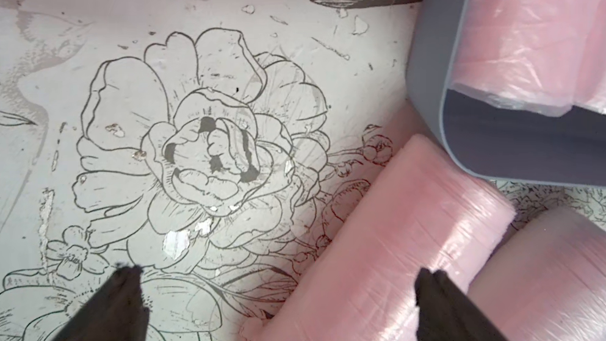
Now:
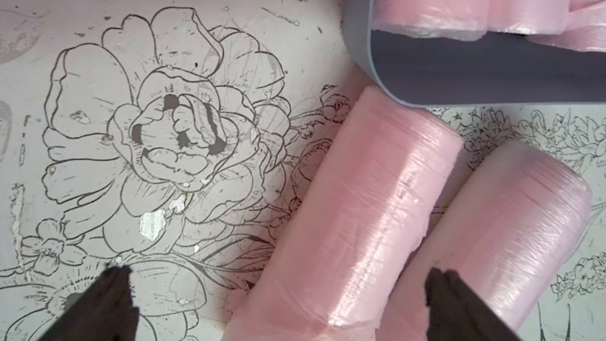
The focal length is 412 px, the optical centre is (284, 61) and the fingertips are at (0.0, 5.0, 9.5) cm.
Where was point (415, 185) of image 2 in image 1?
[458, 256]
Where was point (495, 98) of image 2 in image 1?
[566, 178]
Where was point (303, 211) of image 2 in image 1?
[331, 254]
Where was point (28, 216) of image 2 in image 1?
[55, 221]
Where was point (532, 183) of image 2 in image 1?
[584, 264]
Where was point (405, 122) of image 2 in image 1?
[456, 187]
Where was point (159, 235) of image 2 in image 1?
[182, 255]
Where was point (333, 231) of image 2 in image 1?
[364, 289]
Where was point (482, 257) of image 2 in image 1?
[518, 332]
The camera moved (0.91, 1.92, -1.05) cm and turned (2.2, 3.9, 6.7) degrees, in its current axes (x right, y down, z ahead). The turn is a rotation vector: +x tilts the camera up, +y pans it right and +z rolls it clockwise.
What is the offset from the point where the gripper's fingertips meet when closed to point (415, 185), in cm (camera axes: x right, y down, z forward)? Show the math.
Same point in image 1: (458, 256)
Lens distortion: small
With the camera's turn undone = (458, 256) rotated by (-2.2, -3.9, -6.7) degrees = (451, 250)
Shift in y = 250 - 185 = 65 px
Pixels from centre = 250 - 61 = 189 px
Depth = (focal length * move down - pixels from centre * move ahead) / shift = (412 * 1.92 - 189 * (-1.05)) / 65 = (791.04 - (-198.45)) / 65 = 989.49 / 65 = 15.2 cm
Right of the camera: about 4.8 cm
Down from the camera: about 4.3 cm
Offset = (right, down, depth) - fingertips = (4.8, 4.3, 15.2) - (0.0, 5.0, 9.5) = (4.8, -0.7, 5.7) cm
Between the fingers? no
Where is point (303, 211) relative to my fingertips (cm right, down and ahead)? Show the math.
Same point in image 1: (331, 254)
Lens distortion: small
With the camera's turn undone = (331, 254) rotated by (-2.2, -3.9, -6.7) degrees = (327, 267)
Shift in y = 267 - 211 = 56 px
Pixels from centre = 267 - 61 = 206 px
Depth = (focal length * move down - pixels from centre * move ahead) / shift = (412 * 1.92 - 206 * (-1.05)) / 56 = (791.04 - (-216.3)) / 56 = 1007.34 / 56 = 18.0 cm
Right of the camera: about 0.8 cm
Down from the camera: about 6.2 cm
Offset = (right, down, depth) - fingertips = (0.8, 6.2, 18.0) - (0.0, 5.0, 9.5) = (0.8, 1.2, 8.5) cm
Between the fingers? no
